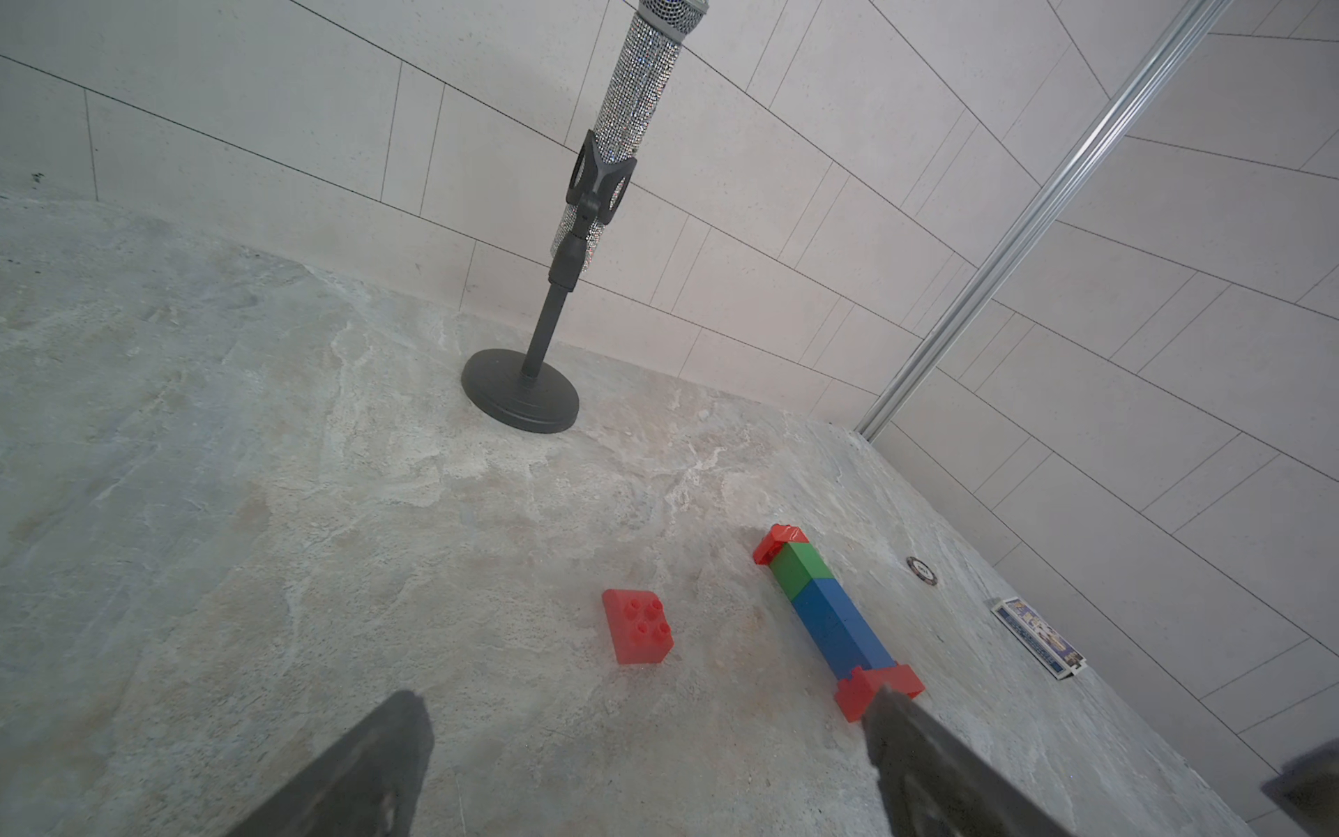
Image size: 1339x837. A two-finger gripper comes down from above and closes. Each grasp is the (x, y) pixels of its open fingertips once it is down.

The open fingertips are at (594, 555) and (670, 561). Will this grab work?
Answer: No

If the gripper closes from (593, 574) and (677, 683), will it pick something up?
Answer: Yes

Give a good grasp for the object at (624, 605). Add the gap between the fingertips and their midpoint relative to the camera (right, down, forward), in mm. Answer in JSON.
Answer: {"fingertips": [[589, 628], [676, 626]], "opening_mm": 65, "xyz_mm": [-10, 115, 304]}

